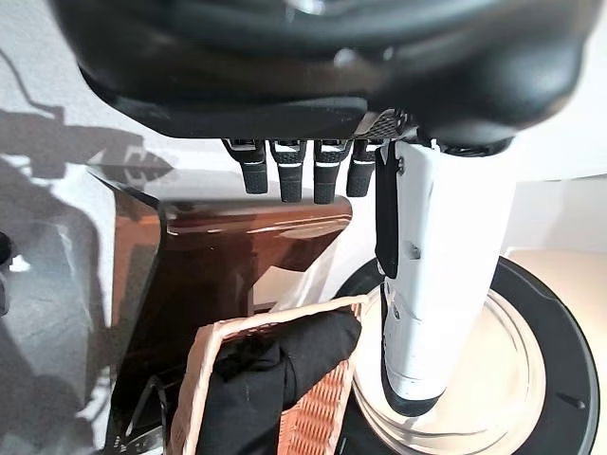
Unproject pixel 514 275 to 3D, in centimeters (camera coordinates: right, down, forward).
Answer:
(31.5, 7.4, 47.4)

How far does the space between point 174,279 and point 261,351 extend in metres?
0.118

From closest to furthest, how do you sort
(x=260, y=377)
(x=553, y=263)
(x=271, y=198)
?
(x=260, y=377), (x=271, y=198), (x=553, y=263)

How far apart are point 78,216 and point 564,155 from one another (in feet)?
5.984

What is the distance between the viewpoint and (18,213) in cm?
45.7

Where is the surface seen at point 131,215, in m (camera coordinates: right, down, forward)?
(-0.336, -0.023, 0.563)

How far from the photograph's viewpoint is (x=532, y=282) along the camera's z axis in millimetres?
459

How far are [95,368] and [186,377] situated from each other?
0.390 meters

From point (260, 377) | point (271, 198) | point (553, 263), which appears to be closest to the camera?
point (260, 377)

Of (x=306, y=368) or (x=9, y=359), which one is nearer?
(x=306, y=368)

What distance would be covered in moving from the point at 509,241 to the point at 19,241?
130.5 centimetres

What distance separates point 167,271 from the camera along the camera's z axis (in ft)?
0.982

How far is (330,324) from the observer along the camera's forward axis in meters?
0.387

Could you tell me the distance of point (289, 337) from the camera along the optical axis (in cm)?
34.2

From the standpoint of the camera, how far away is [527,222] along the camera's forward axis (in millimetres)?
1168

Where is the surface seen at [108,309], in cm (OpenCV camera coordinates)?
(-37.1, 14.8, 55.4)

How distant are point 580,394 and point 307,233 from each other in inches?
15.77

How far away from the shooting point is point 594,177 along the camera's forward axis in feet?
4.450

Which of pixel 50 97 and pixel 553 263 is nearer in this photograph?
pixel 50 97

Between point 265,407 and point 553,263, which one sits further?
point 553,263

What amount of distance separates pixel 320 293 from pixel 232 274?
63.6 cm

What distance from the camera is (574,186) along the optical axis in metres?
1.329

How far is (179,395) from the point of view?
305 millimetres
